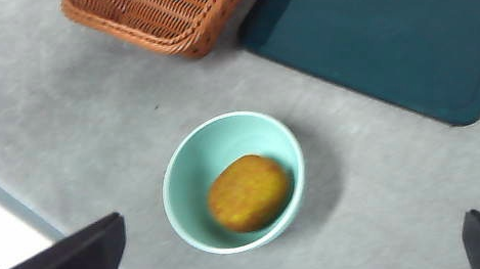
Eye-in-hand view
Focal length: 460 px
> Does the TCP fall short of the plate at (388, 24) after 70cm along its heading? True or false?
False
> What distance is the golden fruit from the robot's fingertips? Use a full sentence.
The gap from the gripper tips to the golden fruit is around 25.9cm.
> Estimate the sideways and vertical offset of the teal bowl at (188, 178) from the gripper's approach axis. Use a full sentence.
The sideways and vertical offset from the gripper's axis to the teal bowl at (188, 178) is 9.3cm to the left and 12.8cm down.
